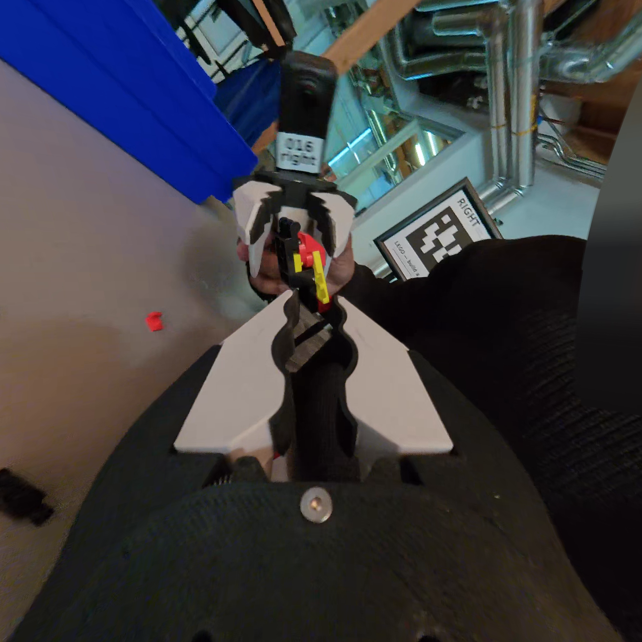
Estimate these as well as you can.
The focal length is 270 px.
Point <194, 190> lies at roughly 0.34 m from the camera.
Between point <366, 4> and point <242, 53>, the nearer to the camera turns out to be point <242, 53>.
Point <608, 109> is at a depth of 2.25 m.
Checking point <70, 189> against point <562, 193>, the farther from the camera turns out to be point <562, 193>.
